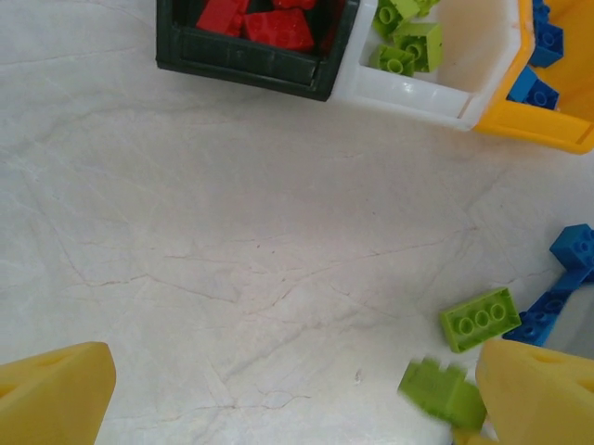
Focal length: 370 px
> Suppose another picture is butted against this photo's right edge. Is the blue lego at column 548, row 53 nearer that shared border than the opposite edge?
Yes
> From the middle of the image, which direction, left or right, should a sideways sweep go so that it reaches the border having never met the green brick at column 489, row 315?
Left
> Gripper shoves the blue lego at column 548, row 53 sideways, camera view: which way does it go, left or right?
Right
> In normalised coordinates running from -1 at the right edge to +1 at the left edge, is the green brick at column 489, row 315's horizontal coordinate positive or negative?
Negative
